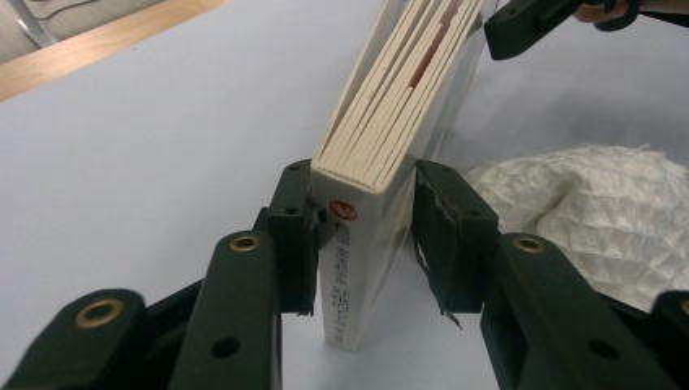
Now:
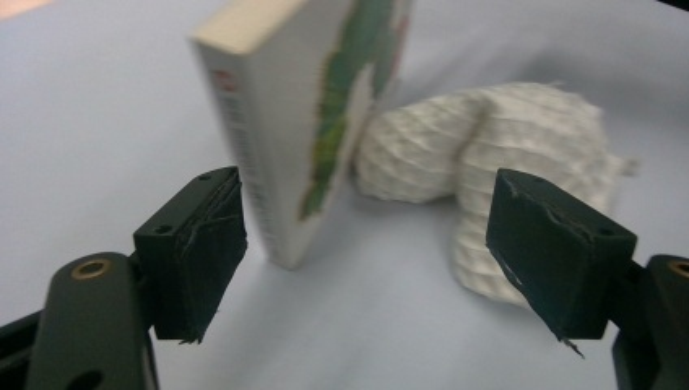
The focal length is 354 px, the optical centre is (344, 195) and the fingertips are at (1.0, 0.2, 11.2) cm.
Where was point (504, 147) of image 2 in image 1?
[595, 226]
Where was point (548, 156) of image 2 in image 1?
[643, 233]
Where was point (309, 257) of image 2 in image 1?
[367, 340]
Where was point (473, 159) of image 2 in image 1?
[556, 236]
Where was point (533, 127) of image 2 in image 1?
[627, 203]
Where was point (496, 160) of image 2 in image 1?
[586, 240]
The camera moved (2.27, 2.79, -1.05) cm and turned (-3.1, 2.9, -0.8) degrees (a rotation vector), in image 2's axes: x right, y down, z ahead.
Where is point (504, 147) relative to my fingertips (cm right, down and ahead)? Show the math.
Same point in image 1: (595, 226)
Lens distortion: small
Corrected for the turn = (595, 226) rotated by (3.1, -2.9, 0.8) degrees = (568, 209)
Parallax in x = 568 - 504 = 64 px
Pixels from centre = 568 - 344 = 224 px
Depth = (focal length * move right - pixels from centre * move ahead) / parallax = (354 * 2.27 - 224 * (-1.05)) / 64 = (803.58 - (-235.2)) / 64 = 1038.78 / 64 = 16.2 cm
Right of the camera = (x - centre x) * depth / focal length = (504 - 344) * 16.2 / 354 = 7.3 cm
Down from the camera = (y - centre y) * depth / focal length = (147 - 195) * 16.2 / 354 = -2.2 cm
From the fingertips = (right, down, depth) - fingertips = (7.3, -2.2, 16.2) - (1.0, 0.2, 11.2) = (6.3, -2.4, 5.0) cm
Between the fingers? no
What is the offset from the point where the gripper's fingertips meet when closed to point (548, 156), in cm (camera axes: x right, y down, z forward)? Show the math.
Same point in image 1: (643, 233)
Lens distortion: small
Corrected for the turn = (643, 233) rotated by (3.1, -2.9, 0.8) degrees = (612, 216)
Parallax in x = 612 - 548 = 64 px
Pixels from centre = 612 - 344 = 268 px
Depth = (focal length * move right - pixels from centre * move ahead) / parallax = (354 * 2.27 - 268 * (-1.05)) / 64 = (803.58 - (-281.4)) / 64 = 1084.98 / 64 = 17.0 cm
Right of the camera = (x - centre x) * depth / focal length = (548 - 344) * 17.0 / 354 = 9.8 cm
Down from the camera = (y - centre y) * depth / focal length = (156 - 195) * 17.0 / 354 = -1.9 cm
From the fingertips = (right, down, depth) - fingertips = (9.8, -1.9, 17.0) - (1.0, 0.2, 11.2) = (8.8, -2.1, 5.8) cm
Between the fingers? no
